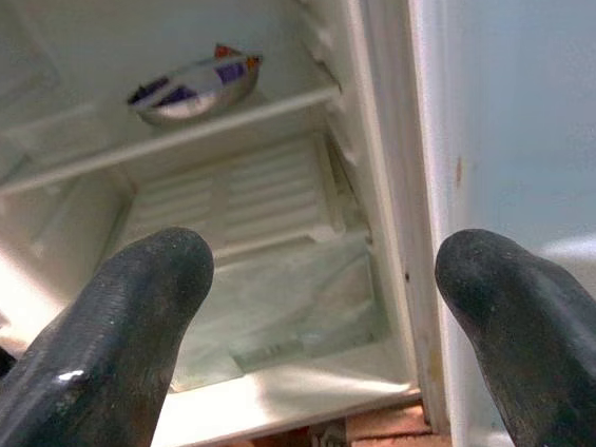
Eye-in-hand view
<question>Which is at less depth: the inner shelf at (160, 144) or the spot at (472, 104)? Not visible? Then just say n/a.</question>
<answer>spot at (472, 104)</answer>
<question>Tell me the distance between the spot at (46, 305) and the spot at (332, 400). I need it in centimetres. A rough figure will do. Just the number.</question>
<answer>39</answer>
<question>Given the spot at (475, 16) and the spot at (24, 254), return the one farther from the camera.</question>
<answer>spot at (24, 254)</answer>
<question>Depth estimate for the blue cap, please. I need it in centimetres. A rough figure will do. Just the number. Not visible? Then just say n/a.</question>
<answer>n/a</answer>
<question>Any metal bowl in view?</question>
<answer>Yes</answer>
